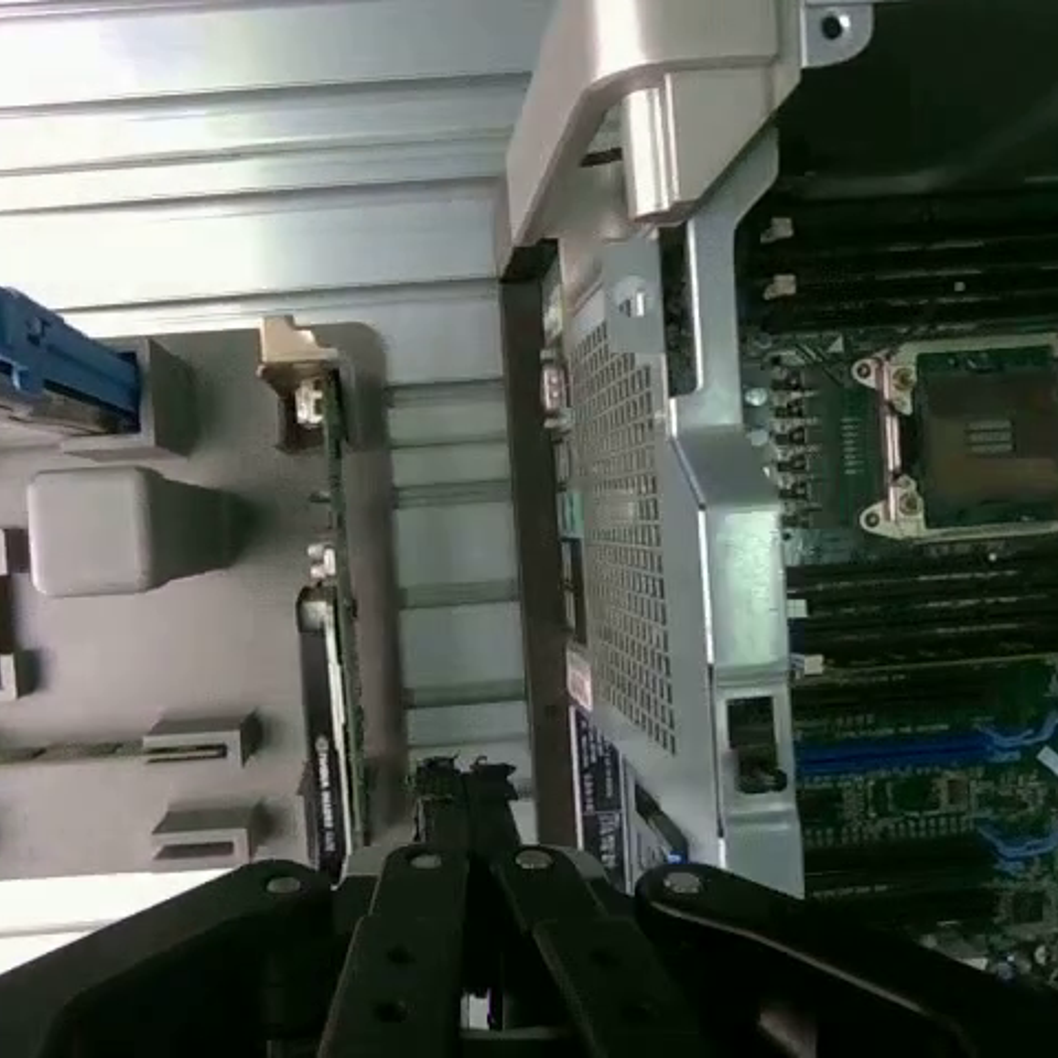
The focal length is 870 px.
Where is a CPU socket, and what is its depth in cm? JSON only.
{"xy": [992, 419], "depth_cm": 32.4}
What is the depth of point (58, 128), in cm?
33.9
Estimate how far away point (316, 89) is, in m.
0.338
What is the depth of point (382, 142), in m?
0.338
